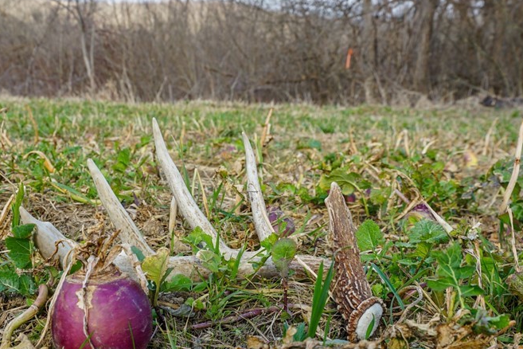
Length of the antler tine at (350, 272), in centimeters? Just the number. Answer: 16.0
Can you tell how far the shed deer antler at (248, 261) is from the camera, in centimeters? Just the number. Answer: 69.5
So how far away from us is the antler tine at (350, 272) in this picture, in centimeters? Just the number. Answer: 59.3
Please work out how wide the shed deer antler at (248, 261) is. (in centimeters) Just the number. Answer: 16.3
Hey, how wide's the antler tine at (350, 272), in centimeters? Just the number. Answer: 3.1
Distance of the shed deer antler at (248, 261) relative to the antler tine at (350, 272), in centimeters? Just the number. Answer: 14.2
